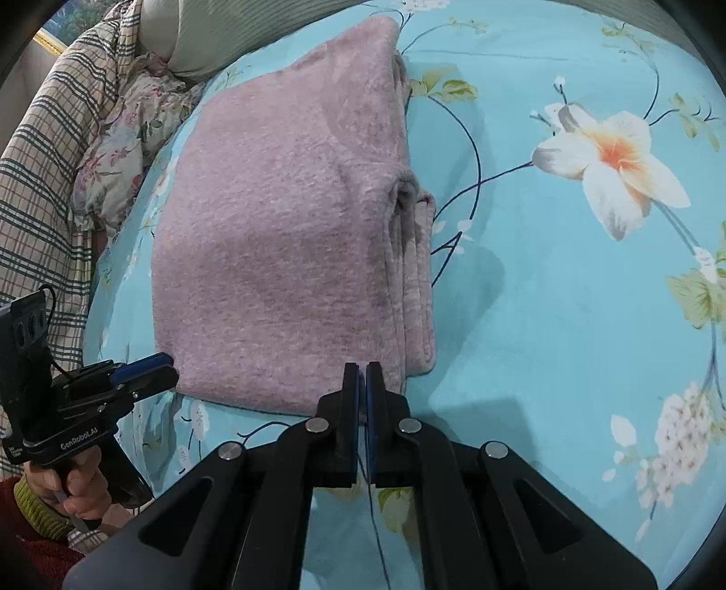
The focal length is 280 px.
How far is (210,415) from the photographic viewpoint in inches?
6.84

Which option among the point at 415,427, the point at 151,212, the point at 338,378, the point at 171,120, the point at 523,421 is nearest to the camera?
the point at 415,427

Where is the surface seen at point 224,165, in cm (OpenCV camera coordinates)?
(-9.9, -9.7, 16.8)

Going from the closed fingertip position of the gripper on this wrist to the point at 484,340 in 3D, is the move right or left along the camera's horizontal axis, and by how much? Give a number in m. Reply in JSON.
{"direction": "right", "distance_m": 0.054}

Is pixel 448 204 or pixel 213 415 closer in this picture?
pixel 448 204

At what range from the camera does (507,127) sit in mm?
125

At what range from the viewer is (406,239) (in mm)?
122

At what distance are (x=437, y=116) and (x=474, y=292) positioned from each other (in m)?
0.120

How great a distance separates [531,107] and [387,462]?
0.194m

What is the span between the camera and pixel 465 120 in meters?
0.139

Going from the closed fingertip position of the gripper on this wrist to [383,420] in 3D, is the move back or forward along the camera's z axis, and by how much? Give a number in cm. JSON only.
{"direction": "back", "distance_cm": 4.7}

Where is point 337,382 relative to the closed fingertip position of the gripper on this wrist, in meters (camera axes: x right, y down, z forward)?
(-0.012, 0.002, -0.002)

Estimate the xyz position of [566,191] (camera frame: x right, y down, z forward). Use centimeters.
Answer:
(10.4, -5.5, 10.5)

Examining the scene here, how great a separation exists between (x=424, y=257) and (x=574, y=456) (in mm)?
119

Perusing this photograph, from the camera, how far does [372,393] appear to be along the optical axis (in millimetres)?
95

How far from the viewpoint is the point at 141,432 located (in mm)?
194

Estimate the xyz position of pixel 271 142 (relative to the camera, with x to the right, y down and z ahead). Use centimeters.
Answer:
(-5.9, -10.2, 15.4)

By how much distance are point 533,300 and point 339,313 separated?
0.290 feet

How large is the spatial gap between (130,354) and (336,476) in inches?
11.92

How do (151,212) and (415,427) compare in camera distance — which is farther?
(151,212)

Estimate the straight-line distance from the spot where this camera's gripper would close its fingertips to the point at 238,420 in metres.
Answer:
0.103

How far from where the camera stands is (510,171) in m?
0.123

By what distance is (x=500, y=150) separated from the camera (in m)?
0.126

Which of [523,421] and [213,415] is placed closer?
[523,421]

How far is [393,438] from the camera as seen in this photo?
0.247 feet

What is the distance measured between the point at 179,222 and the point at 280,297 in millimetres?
118

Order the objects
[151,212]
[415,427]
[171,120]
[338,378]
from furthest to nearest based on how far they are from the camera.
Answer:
[171,120] → [151,212] → [338,378] → [415,427]
